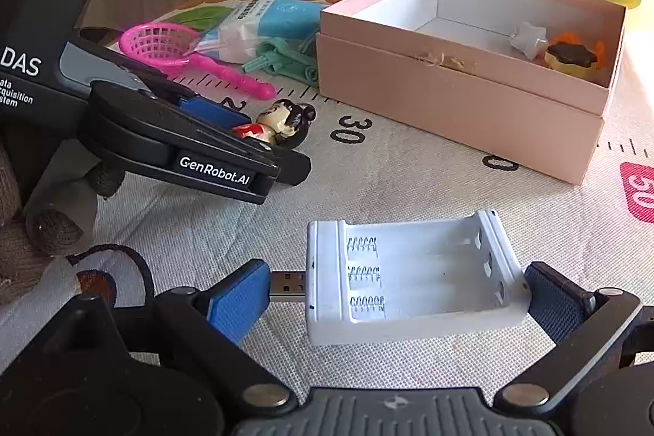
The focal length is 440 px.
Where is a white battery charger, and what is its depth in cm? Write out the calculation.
Pixel: (414, 276)
Edge pixels: (304, 285), (523, 270)
Apparent span = √((523 - 304)² + (285 - 270)²) = 220 px
Actual span ≈ 6.5 cm
Depth = focal length · actual span / apparent span = 440 · 6.5 / 220 = 13.0 cm
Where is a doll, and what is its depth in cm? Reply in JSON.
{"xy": [278, 126], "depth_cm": 25.9}
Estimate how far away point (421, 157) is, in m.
0.278
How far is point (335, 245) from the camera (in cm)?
13.4
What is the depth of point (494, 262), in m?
0.131
